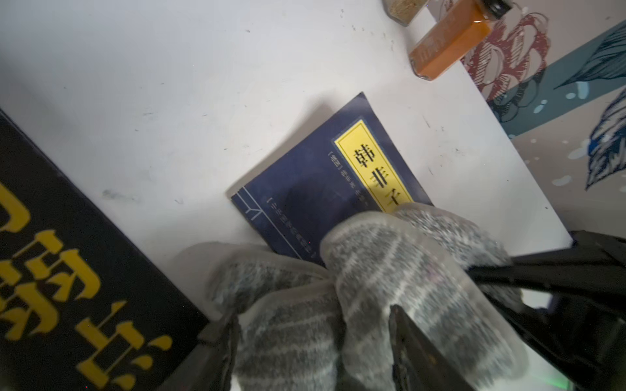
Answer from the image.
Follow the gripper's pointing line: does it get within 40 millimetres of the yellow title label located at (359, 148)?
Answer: No.
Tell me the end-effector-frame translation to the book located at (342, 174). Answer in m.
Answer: Right 0.024 metres; up 0.021 metres; forward 0.100 metres.
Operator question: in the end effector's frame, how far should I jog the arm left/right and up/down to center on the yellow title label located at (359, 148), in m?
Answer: Right 0.039 metres; up 0.037 metres.
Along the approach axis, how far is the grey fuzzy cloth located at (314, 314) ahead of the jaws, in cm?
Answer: ~1.3 centimetres.
